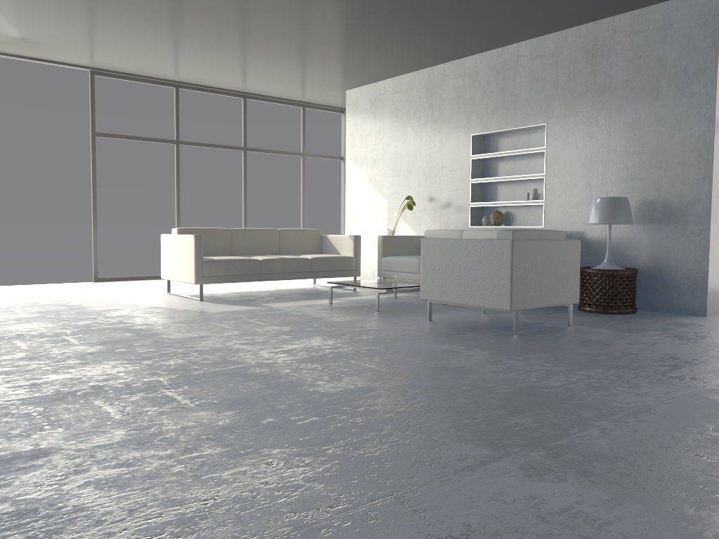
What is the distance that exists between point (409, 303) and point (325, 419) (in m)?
3.45

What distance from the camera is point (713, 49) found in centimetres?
473

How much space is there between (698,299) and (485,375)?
2.96 m

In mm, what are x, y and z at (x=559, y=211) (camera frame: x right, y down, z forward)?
(1869, -542, 5825)

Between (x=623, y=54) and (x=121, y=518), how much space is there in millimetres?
5348

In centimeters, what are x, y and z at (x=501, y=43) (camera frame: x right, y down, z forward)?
(141, -224, 616)

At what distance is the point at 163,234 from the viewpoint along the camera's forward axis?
19.8 ft

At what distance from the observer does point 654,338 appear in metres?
3.80

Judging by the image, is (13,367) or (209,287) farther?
(209,287)

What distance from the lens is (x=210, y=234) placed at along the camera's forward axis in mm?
6195

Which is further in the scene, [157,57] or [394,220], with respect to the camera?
[394,220]

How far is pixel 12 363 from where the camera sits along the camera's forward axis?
296 centimetres

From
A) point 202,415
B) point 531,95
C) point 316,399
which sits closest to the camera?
point 202,415

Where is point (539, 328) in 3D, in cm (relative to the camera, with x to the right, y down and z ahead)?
(120, 39, 414)

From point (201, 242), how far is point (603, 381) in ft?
12.5

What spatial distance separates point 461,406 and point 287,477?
88cm

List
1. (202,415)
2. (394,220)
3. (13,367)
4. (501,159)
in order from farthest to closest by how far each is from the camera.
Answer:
(394,220) > (501,159) > (13,367) > (202,415)

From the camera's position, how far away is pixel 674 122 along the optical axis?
498cm

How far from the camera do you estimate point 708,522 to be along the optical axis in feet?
4.55

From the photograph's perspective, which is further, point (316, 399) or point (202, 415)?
point (316, 399)

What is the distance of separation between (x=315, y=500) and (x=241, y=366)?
1512 mm

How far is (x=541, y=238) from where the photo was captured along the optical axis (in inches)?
160

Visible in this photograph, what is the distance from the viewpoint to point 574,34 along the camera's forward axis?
5644 millimetres
